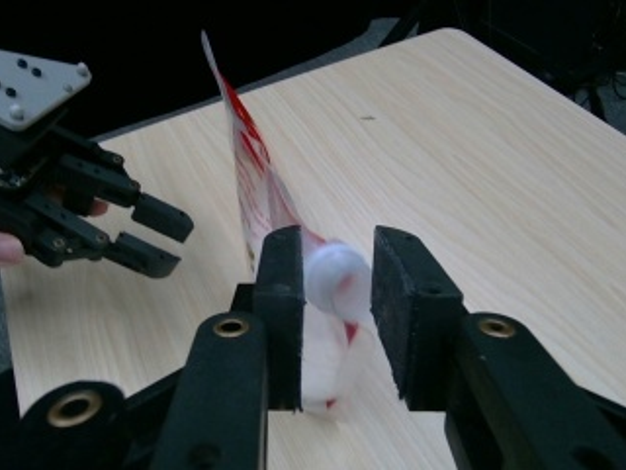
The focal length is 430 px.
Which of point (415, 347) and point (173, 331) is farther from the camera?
point (173, 331)

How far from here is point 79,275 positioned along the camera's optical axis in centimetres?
34.2

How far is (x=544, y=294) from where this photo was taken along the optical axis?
1.102ft

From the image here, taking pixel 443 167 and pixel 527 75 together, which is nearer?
pixel 443 167

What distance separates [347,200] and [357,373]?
158 mm

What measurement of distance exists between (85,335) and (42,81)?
0.184 m

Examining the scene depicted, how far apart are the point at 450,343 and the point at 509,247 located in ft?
1.045

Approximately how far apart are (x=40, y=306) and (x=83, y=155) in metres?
0.138

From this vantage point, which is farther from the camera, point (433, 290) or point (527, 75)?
point (527, 75)

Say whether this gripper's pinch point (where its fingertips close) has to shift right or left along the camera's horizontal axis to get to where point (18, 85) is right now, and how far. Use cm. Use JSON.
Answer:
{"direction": "left", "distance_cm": 15.4}

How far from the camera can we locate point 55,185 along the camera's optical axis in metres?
0.264

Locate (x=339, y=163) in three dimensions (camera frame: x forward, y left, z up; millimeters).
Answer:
(419, -26, 70)

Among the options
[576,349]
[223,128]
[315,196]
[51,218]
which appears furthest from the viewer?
[223,128]

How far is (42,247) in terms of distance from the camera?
22.9 centimetres

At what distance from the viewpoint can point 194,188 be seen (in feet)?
1.311

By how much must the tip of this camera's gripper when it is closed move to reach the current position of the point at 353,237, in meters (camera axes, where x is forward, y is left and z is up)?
(0.253, -0.029, 0.006)

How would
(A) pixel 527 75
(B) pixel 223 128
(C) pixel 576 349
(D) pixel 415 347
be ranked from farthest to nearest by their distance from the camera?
(A) pixel 527 75
(B) pixel 223 128
(C) pixel 576 349
(D) pixel 415 347

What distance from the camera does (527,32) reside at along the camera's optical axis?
133.3 cm

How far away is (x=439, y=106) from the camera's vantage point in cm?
47.2

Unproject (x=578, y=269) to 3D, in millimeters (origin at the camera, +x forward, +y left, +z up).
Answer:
(350, -216, -28)

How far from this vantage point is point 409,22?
1293 mm

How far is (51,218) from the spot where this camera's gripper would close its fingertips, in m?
0.196

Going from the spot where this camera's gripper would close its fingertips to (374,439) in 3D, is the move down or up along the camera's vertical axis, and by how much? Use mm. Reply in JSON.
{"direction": "down", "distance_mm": 123}

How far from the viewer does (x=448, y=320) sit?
0.251 ft

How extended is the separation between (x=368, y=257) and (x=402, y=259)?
26.7cm

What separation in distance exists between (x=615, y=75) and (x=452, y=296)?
5.960 ft

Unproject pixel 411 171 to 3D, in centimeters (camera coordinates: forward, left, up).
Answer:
(41.4, -9.5, 6.2)
